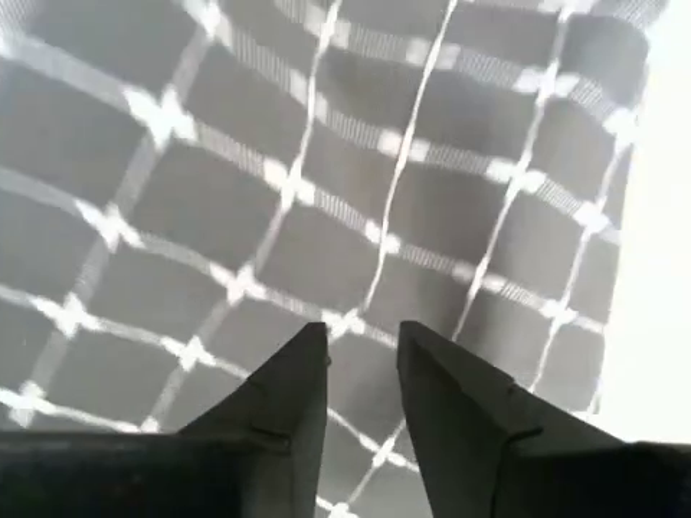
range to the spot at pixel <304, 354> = 0.083 m
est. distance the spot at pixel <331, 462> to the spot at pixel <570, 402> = 0.087 m
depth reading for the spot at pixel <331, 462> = 0.155 m
